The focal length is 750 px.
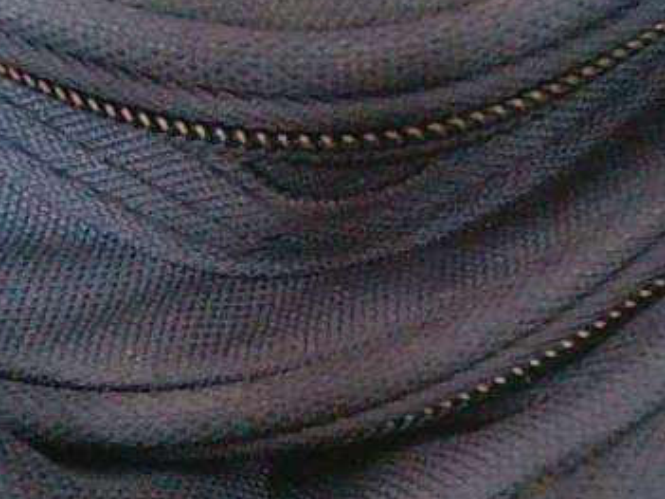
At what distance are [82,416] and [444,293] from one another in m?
0.034

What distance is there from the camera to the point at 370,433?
0.225 ft

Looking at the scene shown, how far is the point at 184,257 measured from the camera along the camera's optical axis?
0.067 m

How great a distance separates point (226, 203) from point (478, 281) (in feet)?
0.079

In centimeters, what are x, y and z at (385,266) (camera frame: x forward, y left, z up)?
(7.1, -0.5, -0.2)

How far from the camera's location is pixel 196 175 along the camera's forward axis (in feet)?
0.206

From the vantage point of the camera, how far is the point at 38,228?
6.5cm

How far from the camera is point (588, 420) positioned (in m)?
0.065

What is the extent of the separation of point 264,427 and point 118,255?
0.065ft

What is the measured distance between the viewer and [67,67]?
0.192 ft

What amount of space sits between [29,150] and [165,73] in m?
0.015

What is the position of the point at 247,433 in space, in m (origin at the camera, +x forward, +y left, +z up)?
(0.066, 0.008, -0.016)

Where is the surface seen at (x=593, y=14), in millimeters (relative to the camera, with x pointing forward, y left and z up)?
(60, -21, 19)

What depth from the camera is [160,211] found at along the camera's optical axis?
0.212 ft

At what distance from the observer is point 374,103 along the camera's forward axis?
0.199ft

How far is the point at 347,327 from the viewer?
6.9 centimetres

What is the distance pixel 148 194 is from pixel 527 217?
0.113ft
